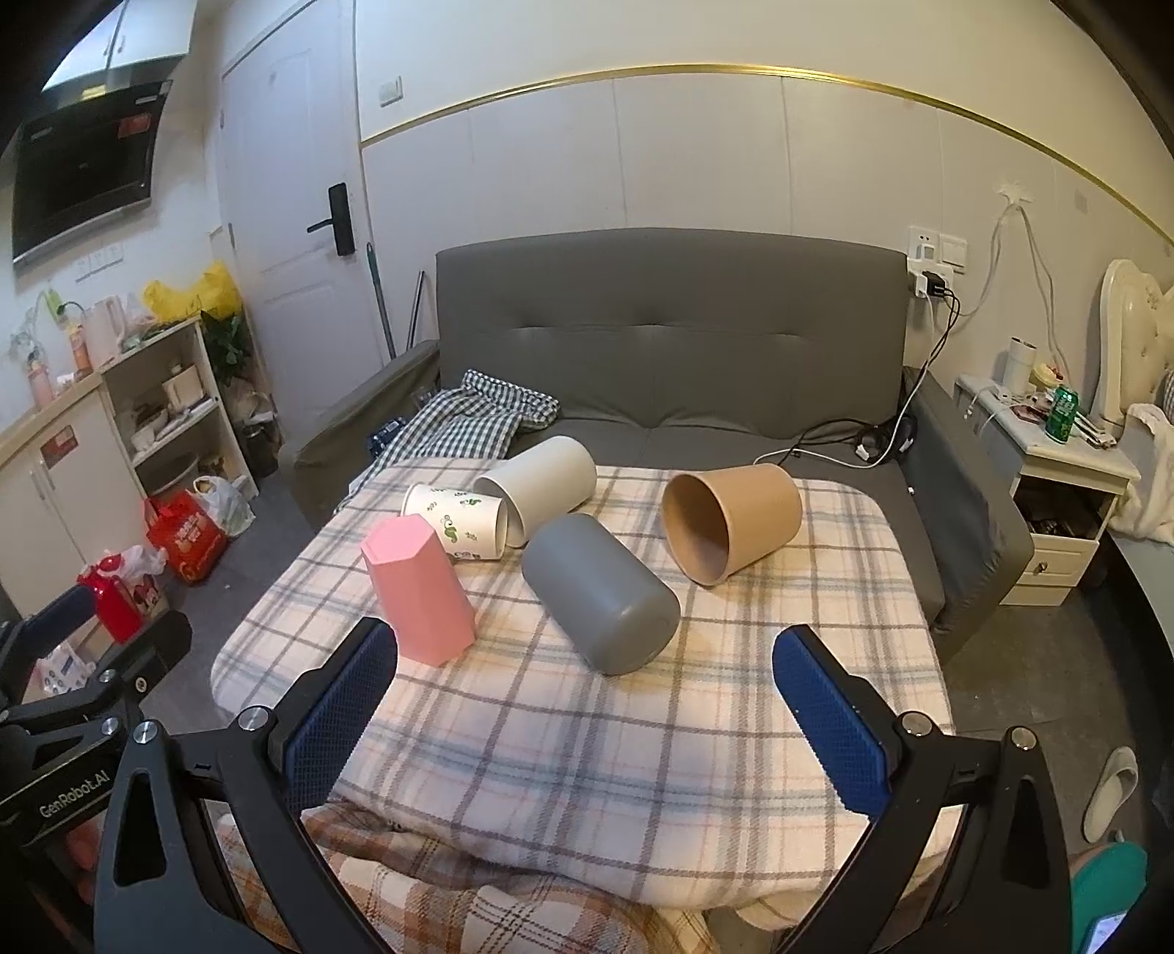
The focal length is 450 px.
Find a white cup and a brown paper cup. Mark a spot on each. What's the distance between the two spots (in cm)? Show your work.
White cup: pixel (467, 521), depth ~ 35.6 cm
Brown paper cup: pixel (698, 518), depth ~ 38.0 cm
Offset across the image ~ 19.3 cm
Depth offset = 38.0 - 35.6 = 2.4 cm
Total distance = sqrt(offset across the image**2 + depth offset**2) = sqrt(19.3**2 + 2.4**2) = 19.4 cm
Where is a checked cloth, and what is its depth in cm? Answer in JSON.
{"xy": [674, 787], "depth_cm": 21.2}
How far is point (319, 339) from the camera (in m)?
1.42
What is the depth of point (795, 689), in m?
0.09
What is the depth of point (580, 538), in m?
0.30
